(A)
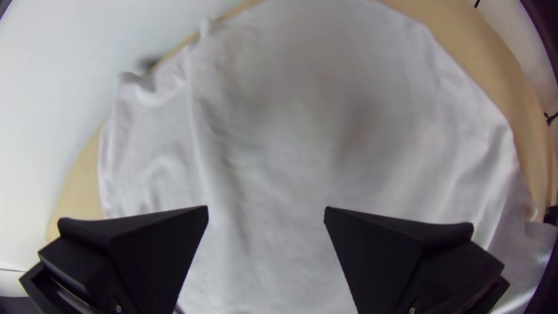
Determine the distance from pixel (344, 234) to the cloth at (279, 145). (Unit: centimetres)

9.9 centimeters

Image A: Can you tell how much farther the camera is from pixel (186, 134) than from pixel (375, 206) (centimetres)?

4.5 centimeters

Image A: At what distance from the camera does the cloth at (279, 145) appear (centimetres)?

16.7 centimeters

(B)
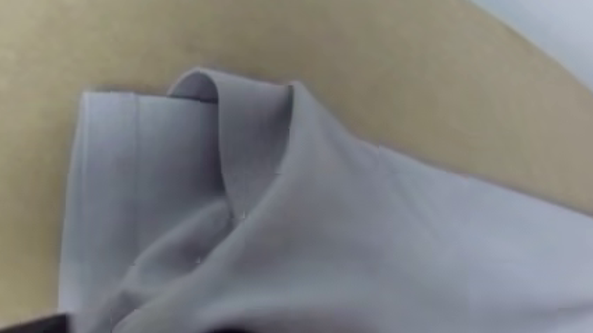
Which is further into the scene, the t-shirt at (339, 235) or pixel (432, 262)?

pixel (432, 262)

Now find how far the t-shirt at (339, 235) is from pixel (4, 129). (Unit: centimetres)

12.8 centimeters

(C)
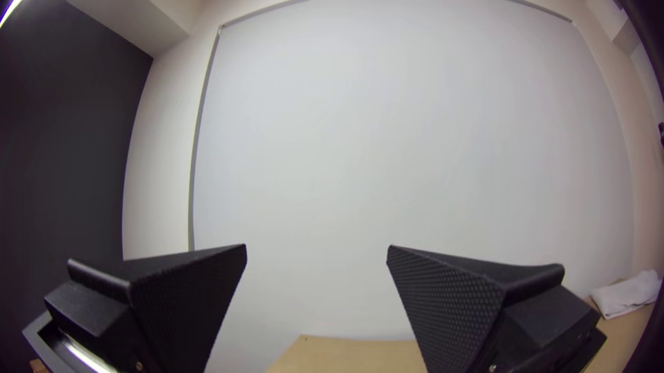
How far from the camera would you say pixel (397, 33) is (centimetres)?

61.7 centimeters

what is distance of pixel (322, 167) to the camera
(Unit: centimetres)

62.9 centimeters

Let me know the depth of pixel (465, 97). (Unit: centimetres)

53.7 centimeters

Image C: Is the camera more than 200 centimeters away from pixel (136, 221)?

no

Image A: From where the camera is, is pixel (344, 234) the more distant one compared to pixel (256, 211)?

no

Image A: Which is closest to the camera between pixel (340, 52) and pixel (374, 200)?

pixel (374, 200)

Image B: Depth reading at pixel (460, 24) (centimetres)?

33.7 centimeters

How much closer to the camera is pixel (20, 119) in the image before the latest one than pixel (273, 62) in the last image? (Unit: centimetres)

58.9 centimeters

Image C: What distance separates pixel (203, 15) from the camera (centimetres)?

92.5 centimeters

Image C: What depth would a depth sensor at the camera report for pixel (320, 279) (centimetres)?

58.6 centimeters

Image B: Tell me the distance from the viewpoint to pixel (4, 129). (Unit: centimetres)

13.8 centimeters

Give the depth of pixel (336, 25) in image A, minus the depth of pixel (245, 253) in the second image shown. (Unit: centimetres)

2.8 centimeters

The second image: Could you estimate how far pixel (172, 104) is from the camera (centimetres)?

16.8 centimeters

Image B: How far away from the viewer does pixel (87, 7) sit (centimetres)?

17.3 centimeters

